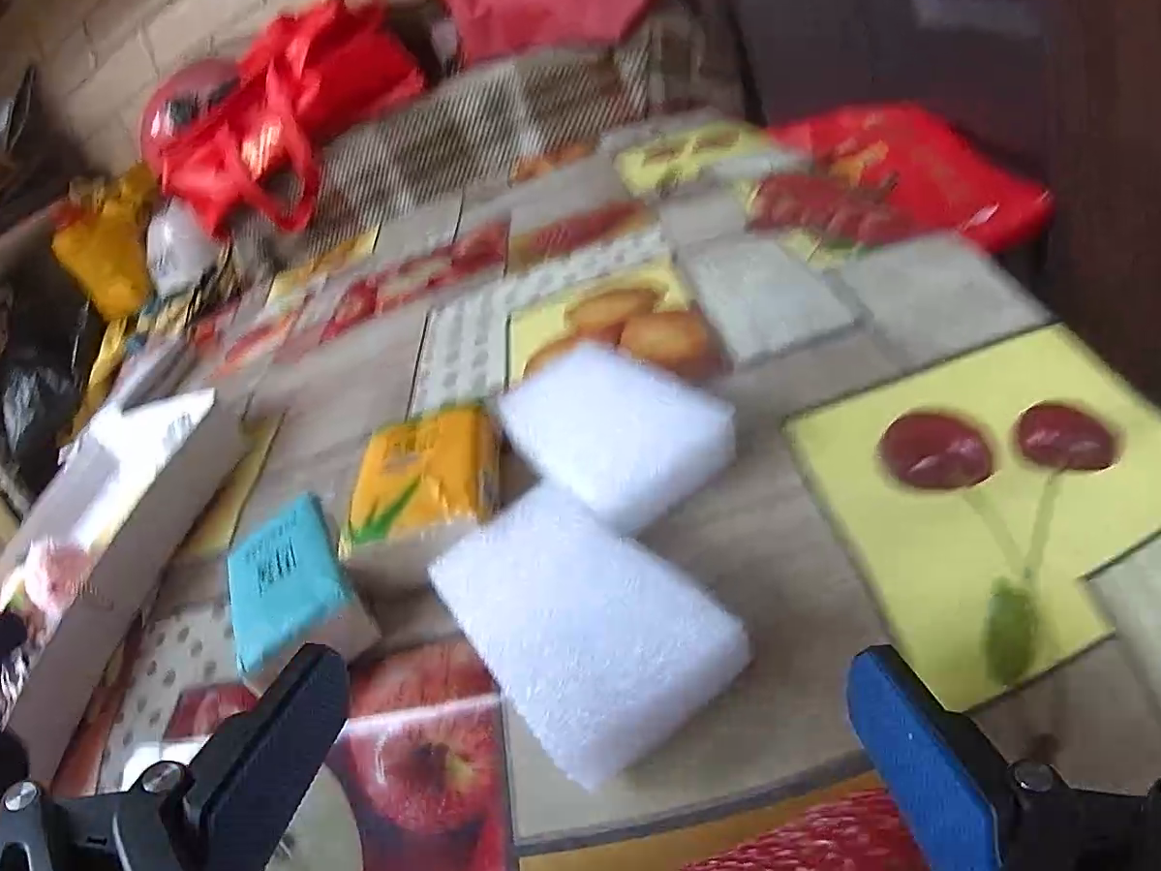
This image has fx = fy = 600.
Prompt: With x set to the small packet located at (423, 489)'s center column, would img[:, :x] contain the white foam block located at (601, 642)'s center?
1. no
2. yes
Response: 1

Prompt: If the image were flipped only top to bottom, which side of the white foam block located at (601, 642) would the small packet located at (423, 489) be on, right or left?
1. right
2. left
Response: 2

